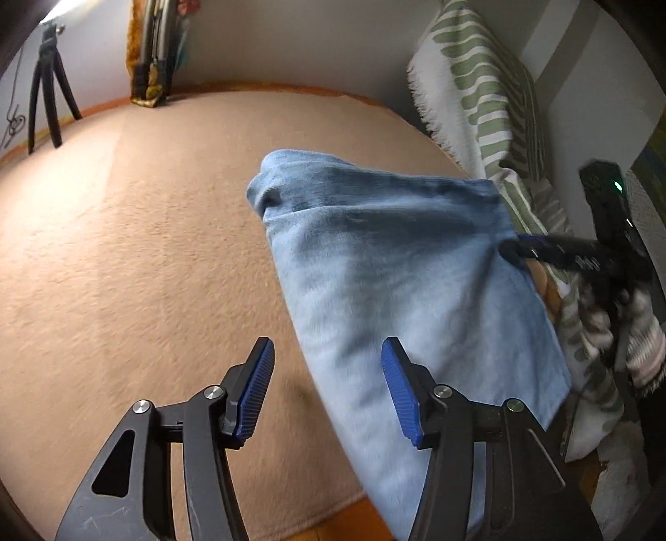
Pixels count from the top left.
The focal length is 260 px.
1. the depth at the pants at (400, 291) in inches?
6.0 inches.
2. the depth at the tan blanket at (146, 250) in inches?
5.1 inches.
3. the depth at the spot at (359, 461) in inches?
3.9 inches.
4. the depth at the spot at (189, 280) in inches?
5.1 inches.
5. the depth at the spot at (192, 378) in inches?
4.0 inches.
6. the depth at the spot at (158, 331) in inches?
4.2 inches.
